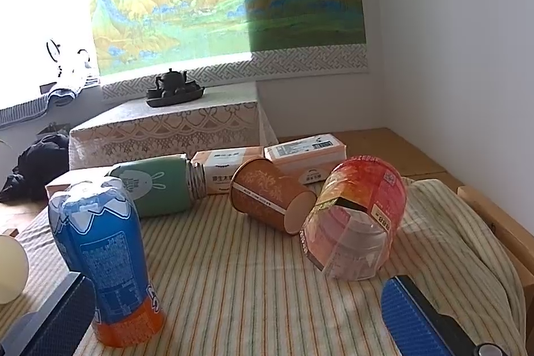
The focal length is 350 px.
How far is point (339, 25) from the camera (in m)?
1.659
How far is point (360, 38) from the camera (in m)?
1.675
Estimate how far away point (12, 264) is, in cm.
31.3
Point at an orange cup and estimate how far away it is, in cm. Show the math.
Location: (261, 193)
Endpoints: (257, 219), (283, 173)
Size in the image = √((283 − 257)² + (219 − 173)²) = 53 px
Actual size ≈ 5.8 cm
Depth = focal length × actual size / size in the image = 350 × 5.8 / 53 = 38.3 cm
